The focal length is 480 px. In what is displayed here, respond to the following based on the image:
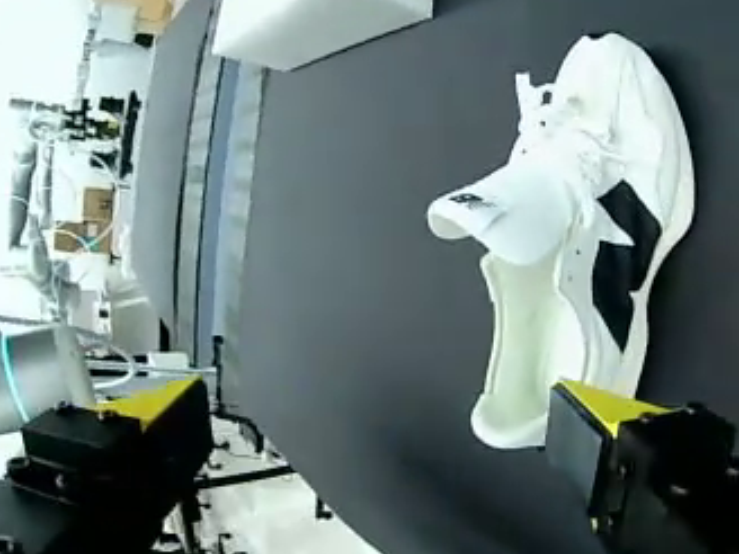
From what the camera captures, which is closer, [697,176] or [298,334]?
[697,176]

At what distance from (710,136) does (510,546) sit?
0.400 m

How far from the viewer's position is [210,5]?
129.1 cm

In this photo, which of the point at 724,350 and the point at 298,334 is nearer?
the point at 724,350

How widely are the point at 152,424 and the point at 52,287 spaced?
5.318ft

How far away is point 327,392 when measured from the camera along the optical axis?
0.664 metres

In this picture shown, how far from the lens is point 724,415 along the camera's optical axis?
24.9 cm

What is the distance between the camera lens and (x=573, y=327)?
0.885 feet

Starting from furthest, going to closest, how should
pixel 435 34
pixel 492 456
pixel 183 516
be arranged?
pixel 183 516, pixel 435 34, pixel 492 456

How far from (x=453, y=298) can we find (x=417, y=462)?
0.653 feet

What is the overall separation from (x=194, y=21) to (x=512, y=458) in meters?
1.670

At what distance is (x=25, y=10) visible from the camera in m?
3.040

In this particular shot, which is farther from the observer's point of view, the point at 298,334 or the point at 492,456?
the point at 298,334

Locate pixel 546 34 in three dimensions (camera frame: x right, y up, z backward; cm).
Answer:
(15.8, 21.0, -35.7)

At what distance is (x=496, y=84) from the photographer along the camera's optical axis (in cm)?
40.8

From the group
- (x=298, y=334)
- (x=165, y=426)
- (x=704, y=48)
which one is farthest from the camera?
(x=298, y=334)

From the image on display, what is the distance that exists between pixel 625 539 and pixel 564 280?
0.635 ft

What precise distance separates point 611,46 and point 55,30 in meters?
4.779

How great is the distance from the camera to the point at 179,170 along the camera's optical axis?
1.430 meters

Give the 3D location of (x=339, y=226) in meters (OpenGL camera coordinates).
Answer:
(-0.041, 0.068, -0.632)

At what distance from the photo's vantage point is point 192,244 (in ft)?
4.130

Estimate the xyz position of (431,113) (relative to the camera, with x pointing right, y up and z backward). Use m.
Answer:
(0.067, 0.174, -0.483)

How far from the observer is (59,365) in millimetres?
384
